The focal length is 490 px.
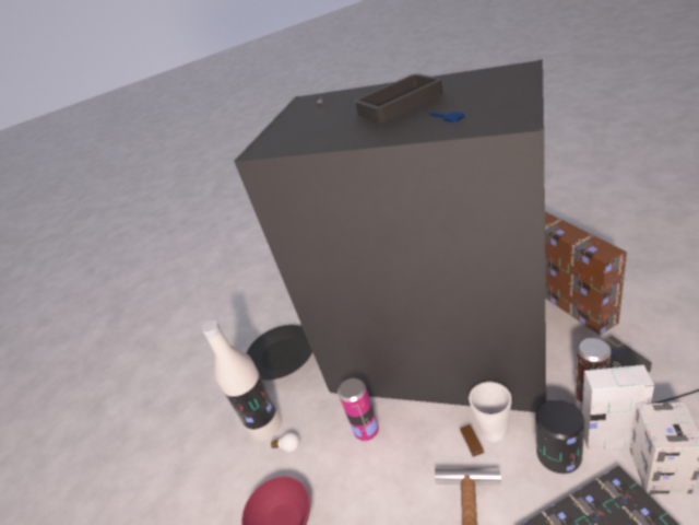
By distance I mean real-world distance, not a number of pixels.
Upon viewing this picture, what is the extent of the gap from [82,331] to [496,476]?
1.272 m

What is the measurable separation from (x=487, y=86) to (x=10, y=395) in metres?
1.433

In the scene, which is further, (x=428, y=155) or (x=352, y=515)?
(x=352, y=515)

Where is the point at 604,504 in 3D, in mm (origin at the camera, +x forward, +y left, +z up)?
(753, -391, -371)

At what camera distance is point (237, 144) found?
2.506m

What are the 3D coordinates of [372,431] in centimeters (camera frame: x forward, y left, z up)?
(95.4, -4.6, -32.8)

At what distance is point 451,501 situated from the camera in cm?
83.6

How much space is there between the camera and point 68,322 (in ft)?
5.145

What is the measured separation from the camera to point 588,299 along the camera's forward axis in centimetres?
101.3

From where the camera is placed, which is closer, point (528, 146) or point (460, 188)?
point (528, 146)

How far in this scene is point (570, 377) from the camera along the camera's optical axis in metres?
0.970

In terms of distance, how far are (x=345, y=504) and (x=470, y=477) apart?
0.226 meters

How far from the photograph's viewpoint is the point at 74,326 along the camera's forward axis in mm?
1539

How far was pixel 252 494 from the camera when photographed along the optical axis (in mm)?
883

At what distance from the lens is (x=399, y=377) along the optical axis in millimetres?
980

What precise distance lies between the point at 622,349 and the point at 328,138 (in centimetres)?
70.5

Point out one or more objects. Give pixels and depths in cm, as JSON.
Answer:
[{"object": "bottle", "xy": [243, 386], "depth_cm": 93.3}, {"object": "hammer", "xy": [468, 486], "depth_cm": 82.4}, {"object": "tray", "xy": [395, 92], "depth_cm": 81.0}, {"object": "box", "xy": [665, 447], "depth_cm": 69.6}]

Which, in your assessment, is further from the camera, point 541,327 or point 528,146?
point 541,327
